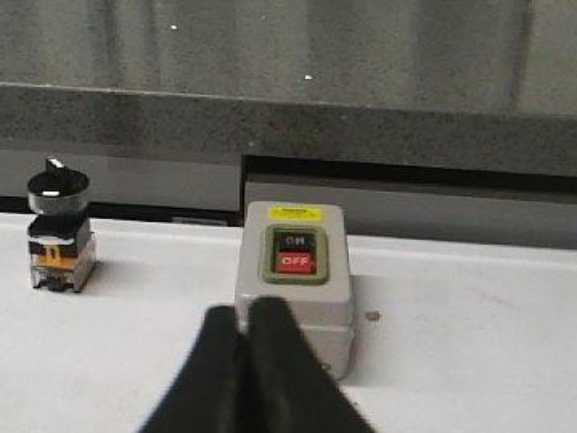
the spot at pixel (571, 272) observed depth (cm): 51
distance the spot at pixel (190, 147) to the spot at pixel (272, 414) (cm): 43
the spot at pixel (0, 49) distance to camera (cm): 56
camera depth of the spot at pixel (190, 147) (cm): 51
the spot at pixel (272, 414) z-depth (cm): 9
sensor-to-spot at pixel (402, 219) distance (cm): 54
